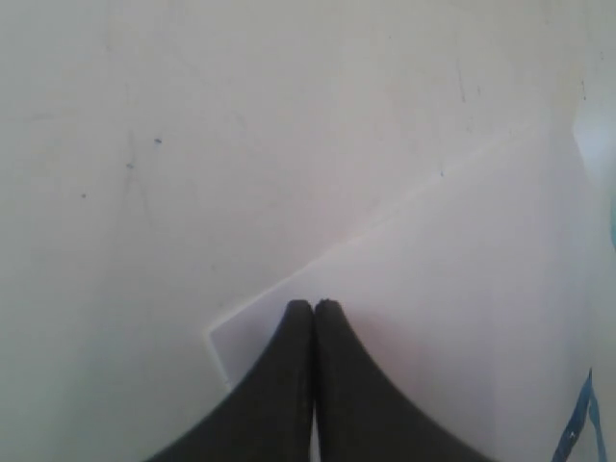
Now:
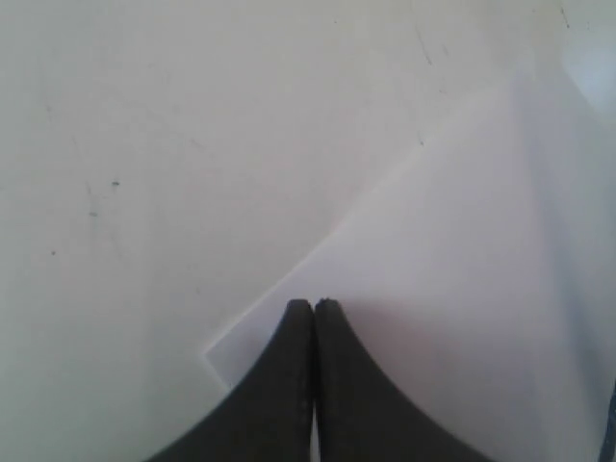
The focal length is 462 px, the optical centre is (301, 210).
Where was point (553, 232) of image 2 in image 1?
[536, 285]
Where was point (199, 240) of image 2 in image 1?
[224, 217]
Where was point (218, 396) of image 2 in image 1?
[212, 376]
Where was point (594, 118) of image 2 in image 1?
[589, 188]
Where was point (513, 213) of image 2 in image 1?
[506, 258]
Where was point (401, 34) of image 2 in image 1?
[444, 64]
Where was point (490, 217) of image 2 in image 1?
[486, 257]
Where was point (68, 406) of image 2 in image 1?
[65, 356]
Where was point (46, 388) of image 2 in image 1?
[47, 333]
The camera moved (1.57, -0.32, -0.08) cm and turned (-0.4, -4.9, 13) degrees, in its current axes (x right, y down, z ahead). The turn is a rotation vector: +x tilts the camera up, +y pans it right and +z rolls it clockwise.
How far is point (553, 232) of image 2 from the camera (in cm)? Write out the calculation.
Match in image 1: (536, 285)
Lens distortion: small
Without the rotation = (536, 285) rotated by (0.4, 4.9, -13) degrees = (599, 223)
Parallax in x = 599 - 553 = 46 px
Pixels from centre = 599 - 301 = 298 px
Depth = (focal length * move right - pixels from centre * move ahead) / parallax = (462 * 1.57 - 298 * (-0.08)) / 46 = (725.34 - (-23.84)) / 46 = 749.18 / 46 = 16.3 cm
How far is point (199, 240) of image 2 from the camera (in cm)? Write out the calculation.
Match in image 1: (224, 217)
Lens distortion: small
Without the rotation = (224, 217) rotated by (0.4, 4.9, -13) degrees = (267, 226)
Parallax in x = 267 - 199 = 68 px
Pixels from centre = 267 - 301 = -34 px
Depth = (focal length * move right - pixels from centre * move ahead) / parallax = (462 * 1.57 - (-34) * (-0.08)) / 68 = (725.34 - 2.72) / 68 = 722.62 / 68 = 10.6 cm
